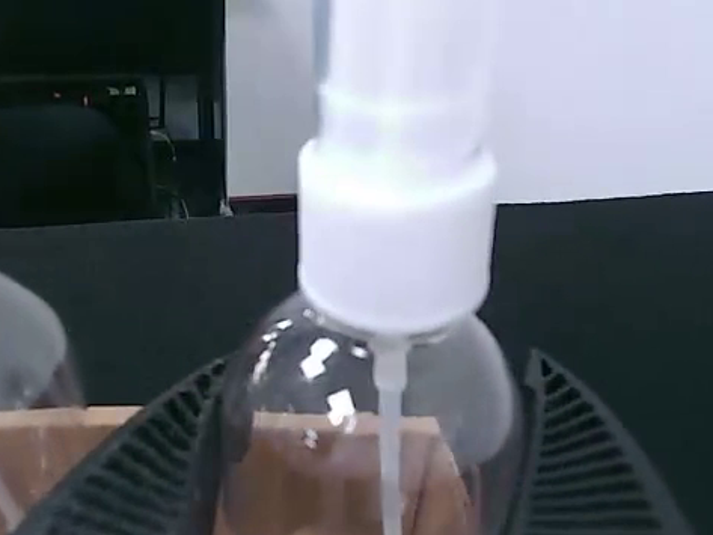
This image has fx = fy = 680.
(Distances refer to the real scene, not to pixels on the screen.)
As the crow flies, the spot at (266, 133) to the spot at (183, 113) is 19.5 centimetres.
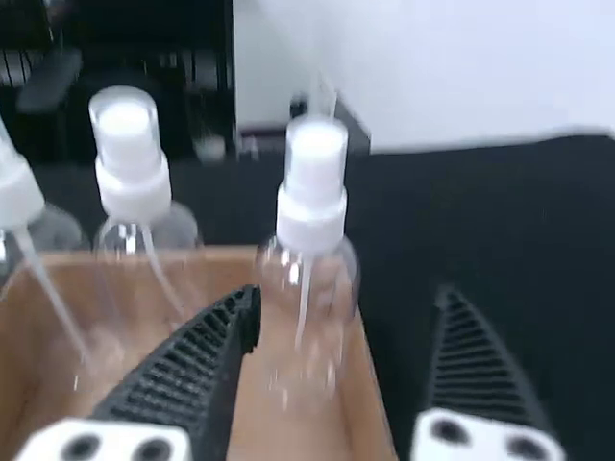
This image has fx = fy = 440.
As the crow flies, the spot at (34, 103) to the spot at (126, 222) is 68.2 centimetres.
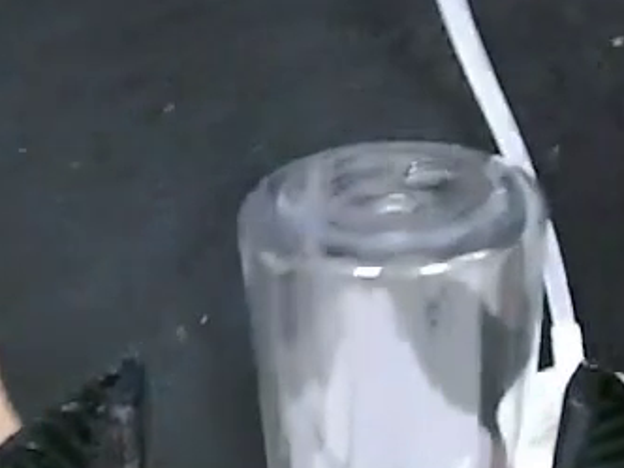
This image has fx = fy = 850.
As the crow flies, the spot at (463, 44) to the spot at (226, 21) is 3.6 centimetres.
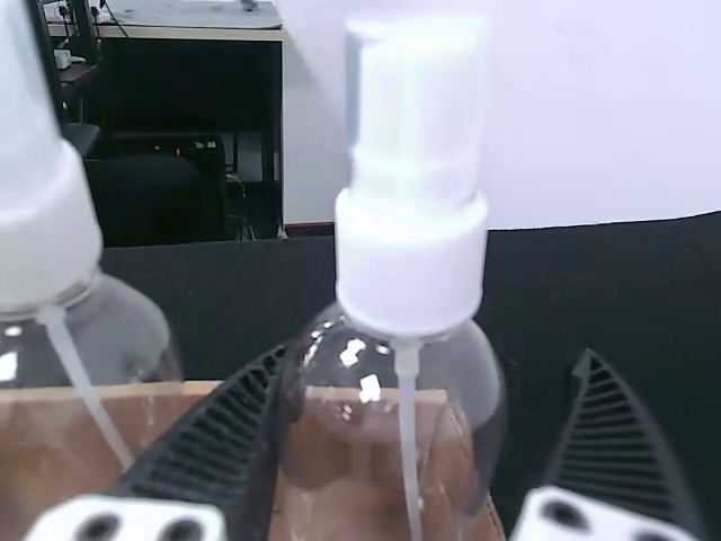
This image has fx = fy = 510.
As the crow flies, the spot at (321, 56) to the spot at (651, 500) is 145.5 centimetres.
